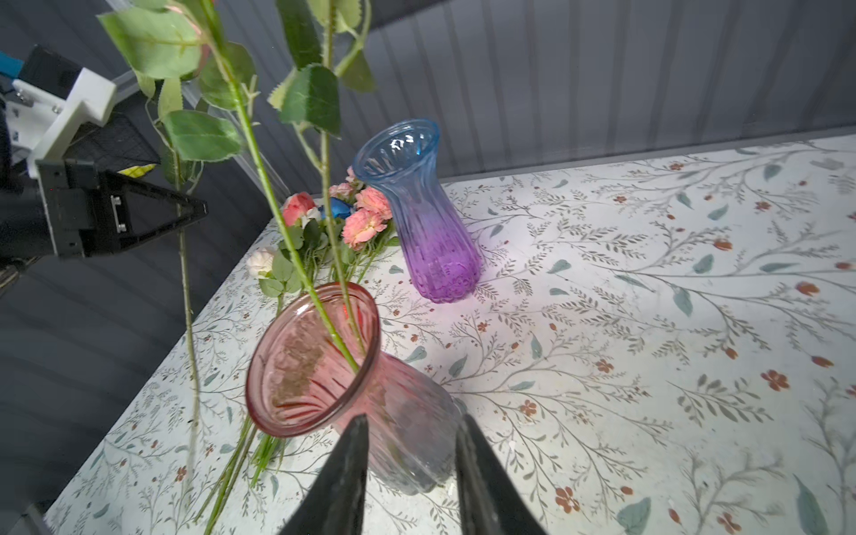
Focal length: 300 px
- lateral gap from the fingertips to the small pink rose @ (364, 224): 3.0 in to the left.
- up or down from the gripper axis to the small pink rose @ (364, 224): Down.
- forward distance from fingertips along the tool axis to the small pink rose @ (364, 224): 16.7 in.
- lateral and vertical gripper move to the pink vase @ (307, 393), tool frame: 2.9 in to the left, then 3.7 in down.
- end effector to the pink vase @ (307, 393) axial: 3.8 in.
